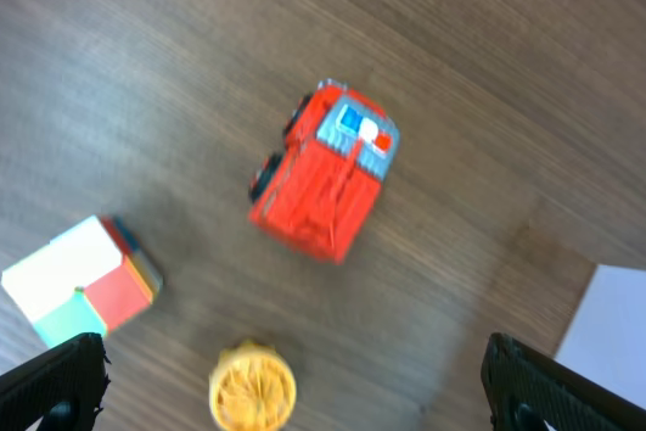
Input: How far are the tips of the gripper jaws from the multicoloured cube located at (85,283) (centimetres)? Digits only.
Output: 13.1
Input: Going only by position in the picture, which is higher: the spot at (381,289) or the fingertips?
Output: the spot at (381,289)
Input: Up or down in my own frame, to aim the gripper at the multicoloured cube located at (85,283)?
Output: down
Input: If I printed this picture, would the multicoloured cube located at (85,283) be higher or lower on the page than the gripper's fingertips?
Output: higher
